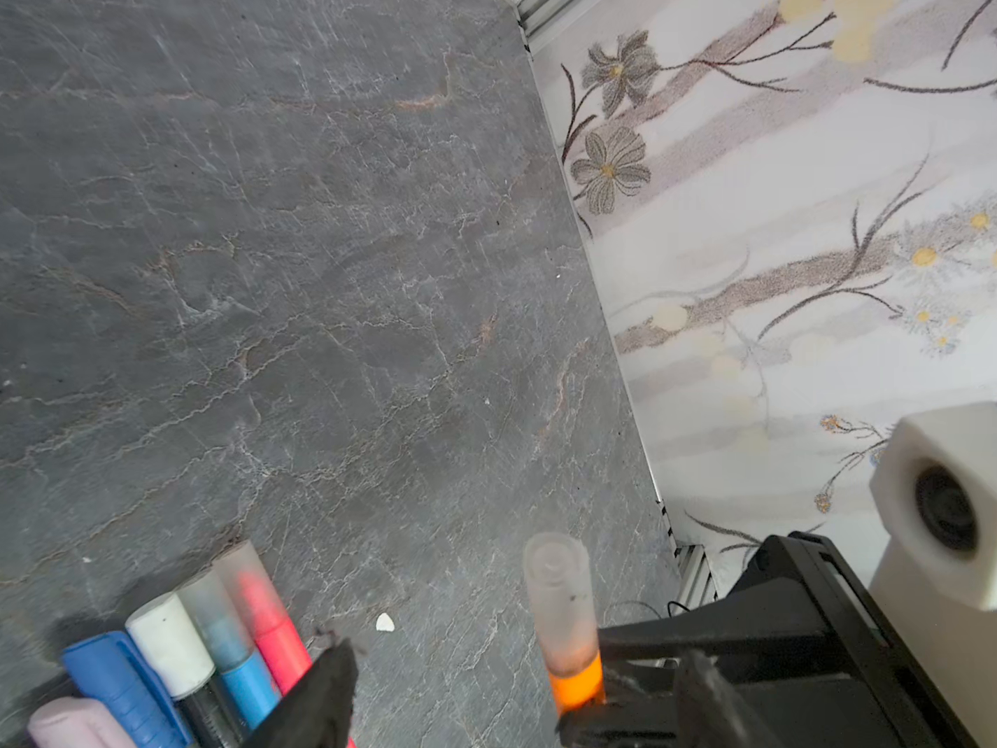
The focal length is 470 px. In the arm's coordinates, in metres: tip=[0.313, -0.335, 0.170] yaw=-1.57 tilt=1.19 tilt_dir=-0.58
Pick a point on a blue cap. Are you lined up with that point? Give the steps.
Blue cap: pixel (115, 678)
Going straight down, the gripper lands at: (195, 649)
Offset right in the image ≈ -0.022 m
Offset up in the image ≈ -0.007 m
Image right, in the arm's axes = (cos(yaw), sin(yaw)) = (cos(-1.57), sin(-1.57)) = (0.001, -1.000)
Image up, in the arm's axes = (-sin(yaw), cos(yaw)) = (1.000, 0.001)
Move = offset right · image right + offset up · image up = -0.022 · (0.001, -1.000) + (-0.007) · (1.000, 0.001) = (-0.007, 0.022) m
Goal = tip + move = (0.313, -0.335) + (-0.007, 0.022) = (0.306, -0.313) m
Distance to move = √((-0.007)² + 0.022²) = 0.023 m
Lined up (within 0.02 m)? 0.023 ≥ 0.02, so no
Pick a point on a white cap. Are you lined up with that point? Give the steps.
White cap: pixel (161, 628)
Going straight down, the gripper lands at: (195, 649)
Offset right in the image ≈ -0.013 m
Offset up in the image ≈ 0.007 m
Image right, in the arm's axes = (cos(yaw), sin(yaw)) = (cos(-1.57), sin(-1.57)) = (0.001, -1.000)
Image up, in the arm's axes = (-sin(yaw), cos(yaw)) = (1.000, 0.001)
Move = offset right · image right + offset up · image up = -0.013 · (0.001, -1.000) + 0.007 · (1.000, 0.001) = (0.007, 0.013) m
Goal = tip + move = (0.313, -0.335) + (0.007, 0.013) = (0.320, -0.322) m
Distance to move = √(0.007² + 0.013²) = 0.015 m
Lined up (within 0.02 m)? 0.015 < 0.02, so yes
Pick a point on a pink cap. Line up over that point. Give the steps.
Pink cap: pixel (87, 745)
Going straight down, the gripper lands at: (195, 649)
Offset right in the image ≈ -0.024 m
Offset up in the image ≈ -0.024 m
Image right, in the arm's axes = (cos(yaw), sin(yaw)) = (cos(-1.57), sin(-1.57)) = (0.001, -1.000)
Image up, in the arm's axes = (-sin(yaw), cos(yaw)) = (1.000, 0.001)
Move = offset right · image right + offset up · image up = -0.024 · (0.001, -1.000) + (-0.024) · (1.000, 0.001) = (-0.024, 0.024) m
Goal = tip + move = (0.313, -0.335) + (-0.024, 0.024) = (0.289, -0.311) m
Distance to move = √((-0.024)² + 0.024²) = 0.034 m
Lined up to begin with (within 0.02 m)? 0.034 ≥ 0.02, so no
